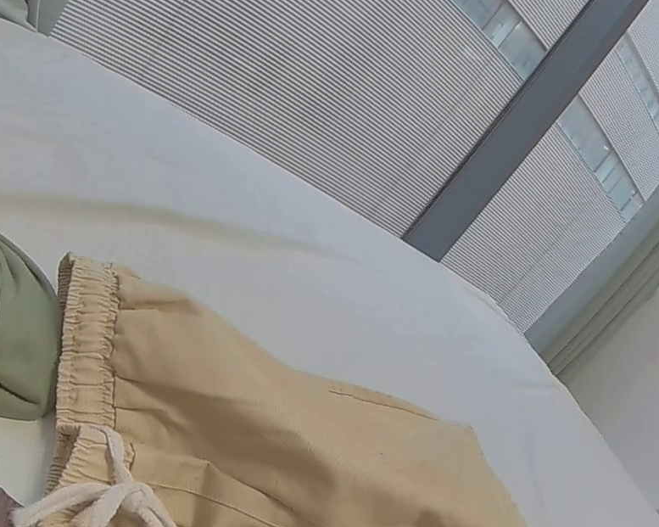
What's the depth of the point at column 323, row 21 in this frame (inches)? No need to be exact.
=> 44 inches.
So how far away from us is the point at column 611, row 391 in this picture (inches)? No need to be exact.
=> 69 inches.
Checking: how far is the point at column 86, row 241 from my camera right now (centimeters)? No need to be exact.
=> 33 centimeters.
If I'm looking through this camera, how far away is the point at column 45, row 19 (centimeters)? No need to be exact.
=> 82 centimeters.
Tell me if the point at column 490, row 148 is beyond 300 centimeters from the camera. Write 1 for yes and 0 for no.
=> 0
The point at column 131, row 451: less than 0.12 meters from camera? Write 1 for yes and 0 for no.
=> 0
